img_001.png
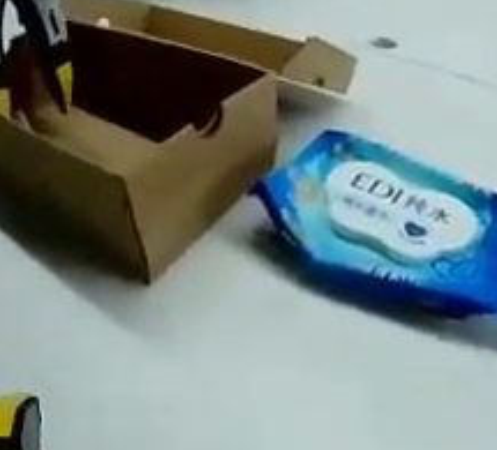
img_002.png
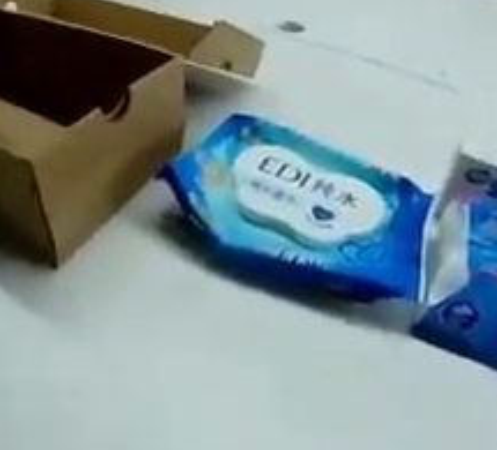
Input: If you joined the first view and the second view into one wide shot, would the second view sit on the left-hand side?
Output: no
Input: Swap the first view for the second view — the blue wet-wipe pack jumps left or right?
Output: left
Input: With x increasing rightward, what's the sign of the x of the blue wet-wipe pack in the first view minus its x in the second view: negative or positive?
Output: positive
